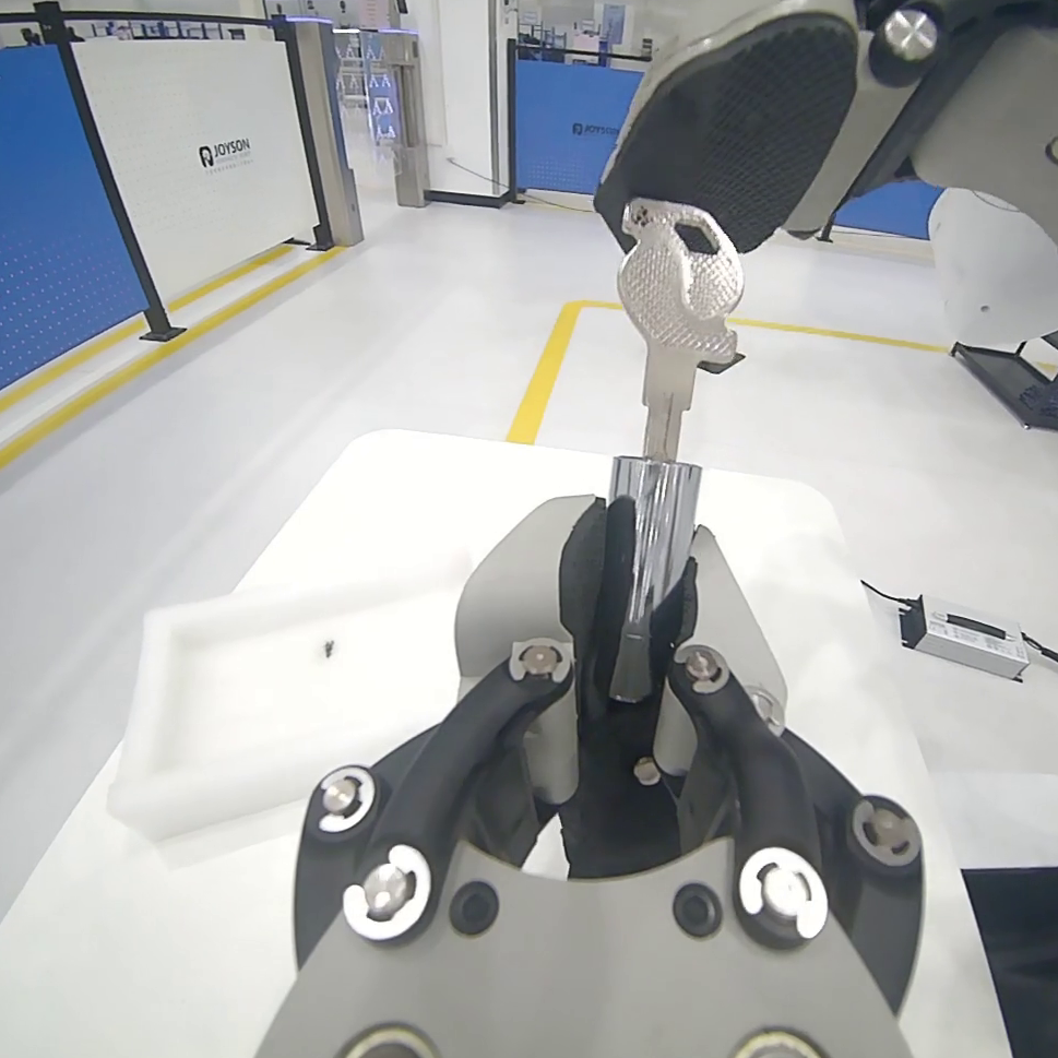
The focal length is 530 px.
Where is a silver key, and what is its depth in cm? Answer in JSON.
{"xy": [678, 293], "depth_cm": 9.8}
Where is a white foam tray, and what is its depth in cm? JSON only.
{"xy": [246, 710], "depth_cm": 37.0}
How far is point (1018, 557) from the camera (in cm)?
157.8
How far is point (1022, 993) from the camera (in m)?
0.542
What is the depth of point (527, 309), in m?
2.782
